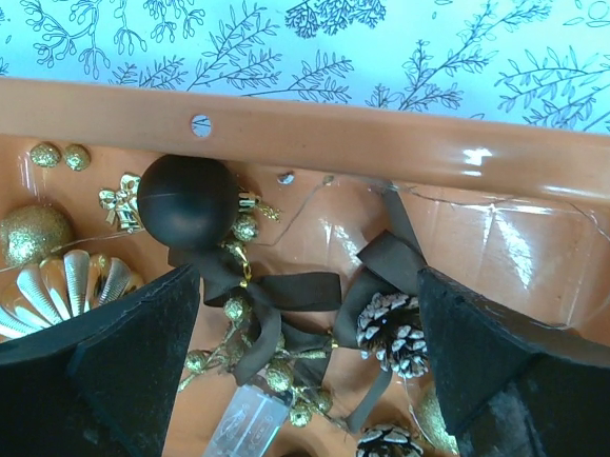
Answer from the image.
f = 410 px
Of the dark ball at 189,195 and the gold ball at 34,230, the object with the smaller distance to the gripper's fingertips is the dark ball.
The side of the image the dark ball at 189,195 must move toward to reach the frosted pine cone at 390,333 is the right.
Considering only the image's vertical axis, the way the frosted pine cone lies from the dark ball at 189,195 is down.
